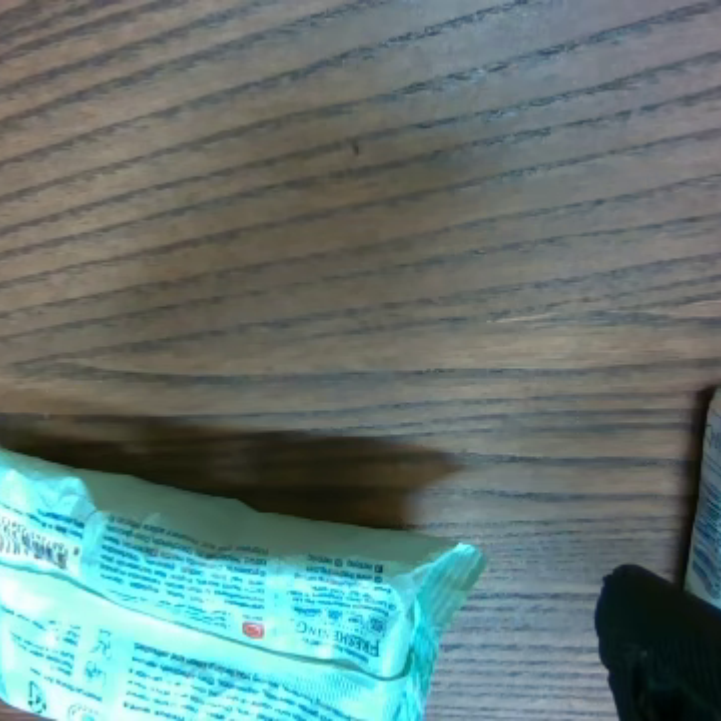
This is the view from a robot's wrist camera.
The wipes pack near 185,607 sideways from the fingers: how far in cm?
The left/right displacement of the wipes pack near 185,607 relative to the tool tip is 2.4cm left.

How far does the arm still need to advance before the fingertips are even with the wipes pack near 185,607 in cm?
The along-axis distance from the fingertips to the wipes pack near 185,607 works out to 4.0cm.

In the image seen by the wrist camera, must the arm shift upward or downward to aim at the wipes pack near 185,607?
Aiming the end effector at the wipes pack near 185,607 requires, in the camera image, a move down.

